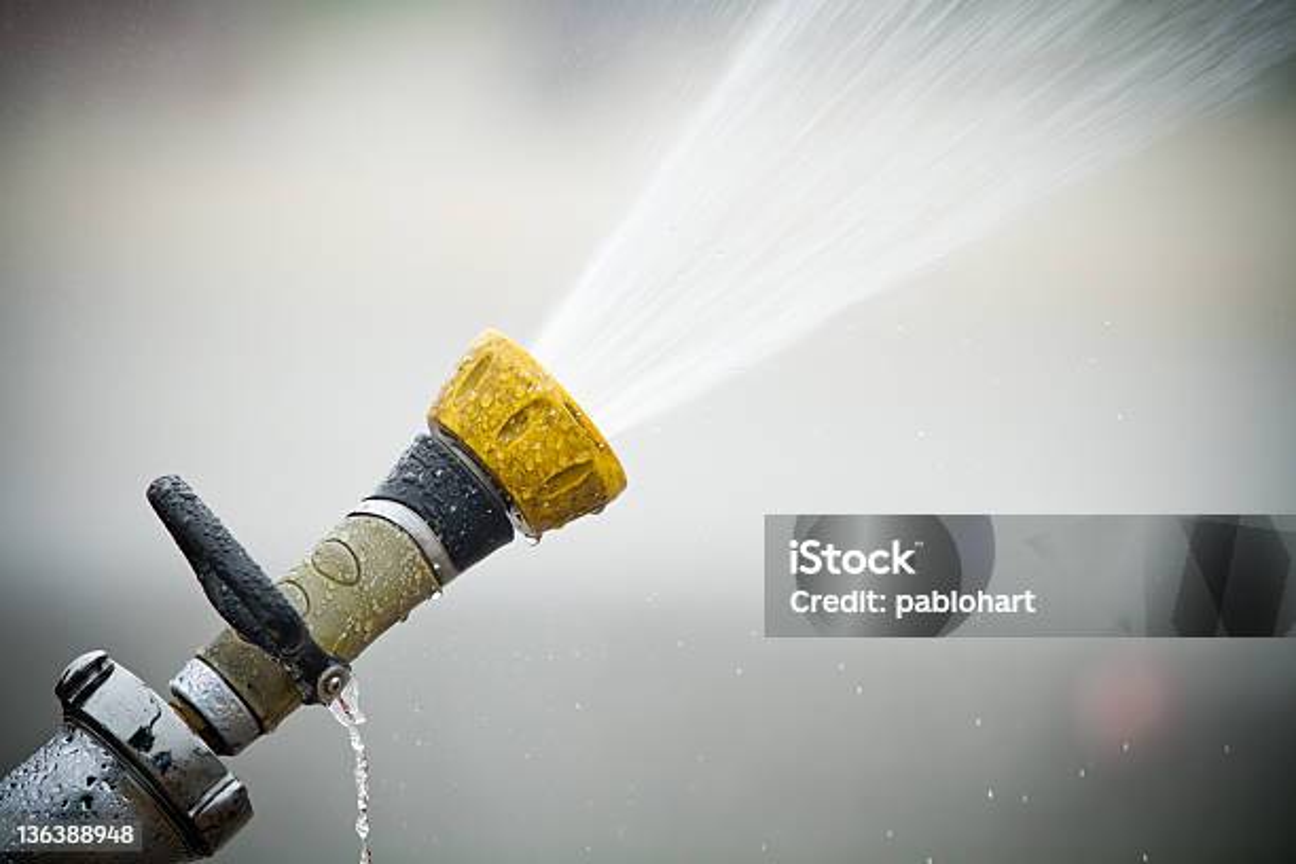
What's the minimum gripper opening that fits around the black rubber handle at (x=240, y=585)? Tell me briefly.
Maybe 0.022 metres.
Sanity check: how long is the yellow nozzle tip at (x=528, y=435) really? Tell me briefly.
Looks like 0.082 metres.
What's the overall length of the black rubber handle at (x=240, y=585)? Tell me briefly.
That's around 0.104 metres.
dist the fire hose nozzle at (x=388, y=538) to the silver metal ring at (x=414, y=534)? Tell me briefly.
That's roughly 0.011 metres.
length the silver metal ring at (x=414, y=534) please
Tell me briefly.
close to 0.048 metres
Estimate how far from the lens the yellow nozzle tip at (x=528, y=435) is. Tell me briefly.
Roughly 0.806 metres from the viewpoint.
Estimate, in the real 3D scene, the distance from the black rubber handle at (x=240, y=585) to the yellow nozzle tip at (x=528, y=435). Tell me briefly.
They're about 0.131 metres apart.
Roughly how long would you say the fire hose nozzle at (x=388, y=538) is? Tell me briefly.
My estimate is 0.202 metres.
